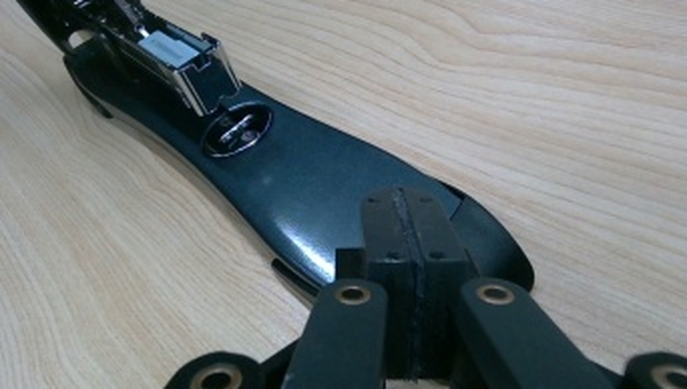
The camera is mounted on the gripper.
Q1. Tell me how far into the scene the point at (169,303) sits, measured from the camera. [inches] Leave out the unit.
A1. 5.5

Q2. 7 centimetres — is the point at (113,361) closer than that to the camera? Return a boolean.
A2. False

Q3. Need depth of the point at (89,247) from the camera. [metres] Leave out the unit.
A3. 0.161

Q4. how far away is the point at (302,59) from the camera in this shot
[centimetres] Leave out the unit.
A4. 20.7

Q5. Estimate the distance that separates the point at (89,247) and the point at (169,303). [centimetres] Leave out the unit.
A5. 4.7

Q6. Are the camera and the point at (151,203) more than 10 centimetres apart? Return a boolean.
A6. True

